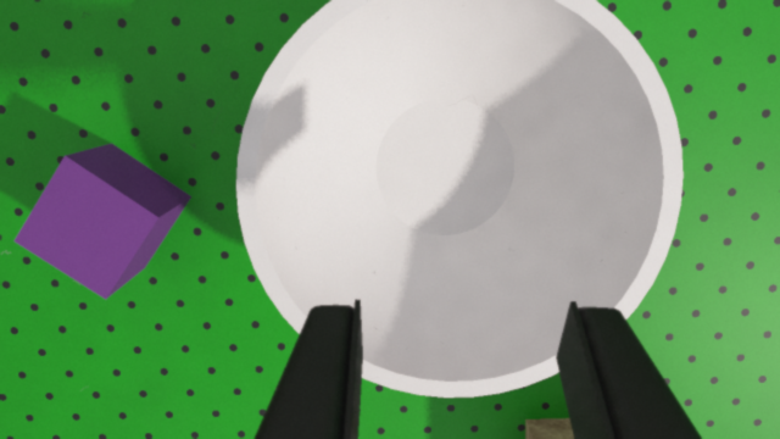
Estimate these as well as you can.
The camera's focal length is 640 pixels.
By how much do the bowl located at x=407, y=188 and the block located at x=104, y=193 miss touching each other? around 2.7 cm
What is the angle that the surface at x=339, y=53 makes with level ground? around 63 deg
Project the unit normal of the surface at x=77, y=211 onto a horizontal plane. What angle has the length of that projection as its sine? around 0 deg
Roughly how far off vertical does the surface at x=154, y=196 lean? around 0 deg
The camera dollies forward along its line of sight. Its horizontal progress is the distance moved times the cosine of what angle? around 77 deg
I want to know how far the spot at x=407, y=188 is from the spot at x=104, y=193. around 7.7 cm
